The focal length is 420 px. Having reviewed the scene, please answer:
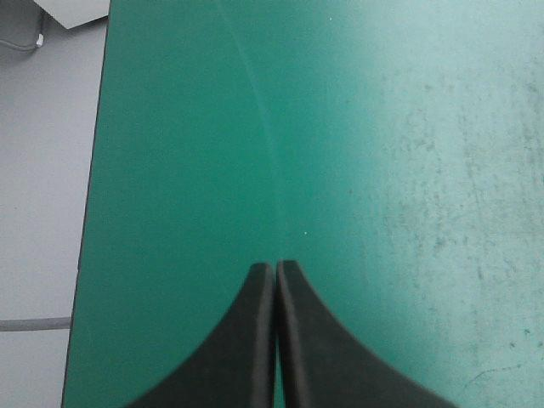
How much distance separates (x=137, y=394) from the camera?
0.35 meters

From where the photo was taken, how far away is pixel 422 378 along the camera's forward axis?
0.970ft

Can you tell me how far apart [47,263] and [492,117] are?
1408mm

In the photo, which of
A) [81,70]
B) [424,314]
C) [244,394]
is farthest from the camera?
[81,70]

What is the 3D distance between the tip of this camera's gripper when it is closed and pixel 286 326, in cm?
3.5

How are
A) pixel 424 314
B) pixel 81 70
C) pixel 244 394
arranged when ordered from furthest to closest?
pixel 81 70 > pixel 424 314 > pixel 244 394

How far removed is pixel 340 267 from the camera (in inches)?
13.08

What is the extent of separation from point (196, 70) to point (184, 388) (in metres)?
0.40

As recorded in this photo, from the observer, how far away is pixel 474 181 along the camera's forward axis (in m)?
0.32

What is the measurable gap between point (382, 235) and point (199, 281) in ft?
0.52

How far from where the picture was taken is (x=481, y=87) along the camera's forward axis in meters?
0.34

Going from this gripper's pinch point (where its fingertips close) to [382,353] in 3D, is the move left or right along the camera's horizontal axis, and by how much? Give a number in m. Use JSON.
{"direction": "right", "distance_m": 0.080}

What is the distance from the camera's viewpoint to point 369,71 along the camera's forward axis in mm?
372

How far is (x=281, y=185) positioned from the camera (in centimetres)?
36.6

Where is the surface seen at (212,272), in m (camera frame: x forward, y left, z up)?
(0.362, 0.048, -0.077)

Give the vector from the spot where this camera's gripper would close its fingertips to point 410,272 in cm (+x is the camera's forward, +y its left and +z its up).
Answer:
(19.6, -10.4, -3.6)

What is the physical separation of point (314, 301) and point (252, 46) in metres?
0.36

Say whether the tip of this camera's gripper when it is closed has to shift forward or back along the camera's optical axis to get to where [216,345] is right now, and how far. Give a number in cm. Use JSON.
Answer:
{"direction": "back", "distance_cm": 4.3}

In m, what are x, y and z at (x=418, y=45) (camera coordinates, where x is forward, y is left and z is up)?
(0.365, -0.129, 0.119)

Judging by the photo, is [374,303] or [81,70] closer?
[374,303]

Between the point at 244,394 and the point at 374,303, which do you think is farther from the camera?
the point at 374,303

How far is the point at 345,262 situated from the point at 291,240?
4.8cm

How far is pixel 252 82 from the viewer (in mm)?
403

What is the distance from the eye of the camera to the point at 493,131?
0.33 metres

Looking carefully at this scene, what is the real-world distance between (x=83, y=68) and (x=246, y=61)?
4.508ft

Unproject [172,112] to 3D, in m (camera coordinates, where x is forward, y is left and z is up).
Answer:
(0.421, 0.097, 0.070)

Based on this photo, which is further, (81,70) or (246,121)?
(81,70)
